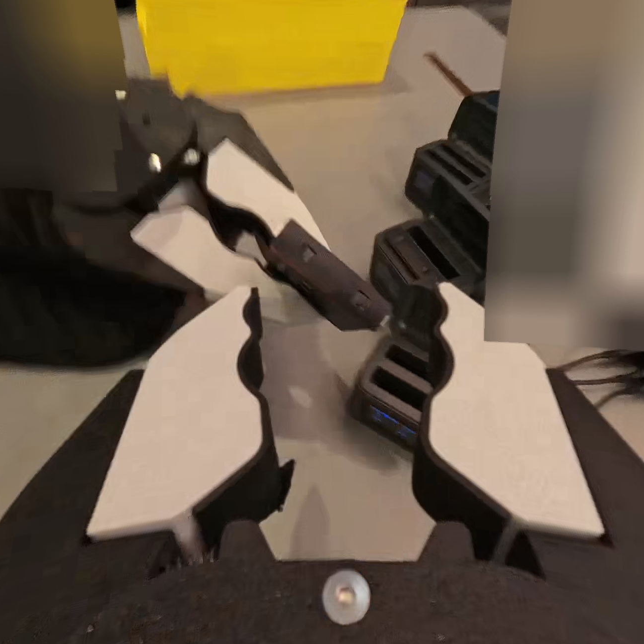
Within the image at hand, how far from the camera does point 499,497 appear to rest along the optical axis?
0.207 feet

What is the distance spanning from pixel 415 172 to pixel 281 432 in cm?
26.8

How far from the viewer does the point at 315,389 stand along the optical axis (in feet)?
0.93

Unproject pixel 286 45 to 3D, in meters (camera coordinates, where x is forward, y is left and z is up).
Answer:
(0.451, 0.038, 0.313)

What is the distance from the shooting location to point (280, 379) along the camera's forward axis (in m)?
0.28

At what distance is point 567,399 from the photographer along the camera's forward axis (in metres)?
0.08

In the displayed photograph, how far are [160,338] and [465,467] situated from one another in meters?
0.27

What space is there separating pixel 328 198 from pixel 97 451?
1.154 ft

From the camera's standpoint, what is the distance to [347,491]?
0.25 meters

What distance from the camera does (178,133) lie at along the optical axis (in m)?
0.19

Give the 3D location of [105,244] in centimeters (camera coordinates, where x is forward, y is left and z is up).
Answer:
(17.9, 9.3, 3.4)

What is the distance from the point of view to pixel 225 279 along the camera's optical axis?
183 millimetres

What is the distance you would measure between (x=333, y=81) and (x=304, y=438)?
17.86 inches

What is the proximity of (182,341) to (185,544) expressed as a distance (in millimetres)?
50

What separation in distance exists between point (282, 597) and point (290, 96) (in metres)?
0.54

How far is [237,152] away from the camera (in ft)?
0.64

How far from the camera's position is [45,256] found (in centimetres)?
29.0

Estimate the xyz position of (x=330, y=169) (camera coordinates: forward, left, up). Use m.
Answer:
(0.417, -0.011, 0.159)
